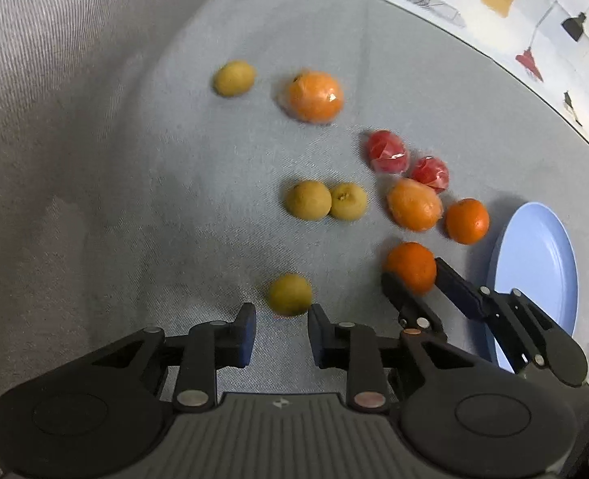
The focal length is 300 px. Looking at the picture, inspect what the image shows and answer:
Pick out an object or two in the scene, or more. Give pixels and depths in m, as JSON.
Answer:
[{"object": "small yellow fruit", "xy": [290, 294], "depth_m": 0.173}]

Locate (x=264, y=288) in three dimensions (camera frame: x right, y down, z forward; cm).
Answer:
(-1.9, 3.1, 19.0)

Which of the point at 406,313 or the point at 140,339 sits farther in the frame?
the point at 406,313

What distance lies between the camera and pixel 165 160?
0.606 feet

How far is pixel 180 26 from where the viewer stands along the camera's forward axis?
0.567ft

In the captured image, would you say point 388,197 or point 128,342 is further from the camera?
point 388,197

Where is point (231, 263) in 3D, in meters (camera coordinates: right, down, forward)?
(-0.040, 0.015, 0.187)

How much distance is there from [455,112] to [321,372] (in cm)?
27.2

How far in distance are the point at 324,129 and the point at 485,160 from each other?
0.587 feet

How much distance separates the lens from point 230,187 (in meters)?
0.19

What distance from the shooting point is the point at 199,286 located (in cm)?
18.1

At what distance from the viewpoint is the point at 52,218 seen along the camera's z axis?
0.16 metres

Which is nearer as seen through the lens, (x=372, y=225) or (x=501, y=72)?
(x=372, y=225)

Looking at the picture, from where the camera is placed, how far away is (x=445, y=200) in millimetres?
236

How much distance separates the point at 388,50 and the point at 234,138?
18.6cm

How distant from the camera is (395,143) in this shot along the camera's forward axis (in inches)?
7.90

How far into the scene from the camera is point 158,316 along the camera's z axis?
172mm

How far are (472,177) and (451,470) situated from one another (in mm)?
275
